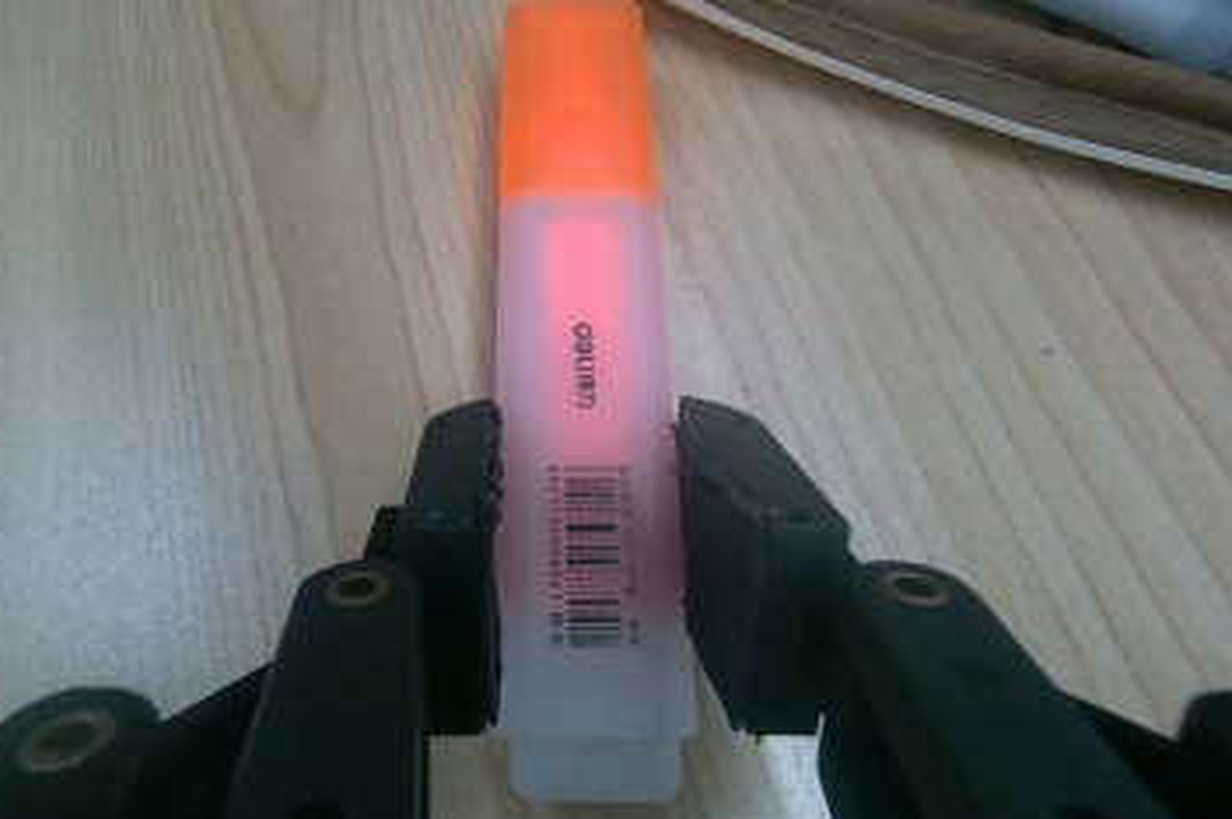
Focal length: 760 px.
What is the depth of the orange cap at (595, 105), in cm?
10.3
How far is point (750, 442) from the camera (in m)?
0.081
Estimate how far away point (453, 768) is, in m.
0.098
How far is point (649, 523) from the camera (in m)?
0.080
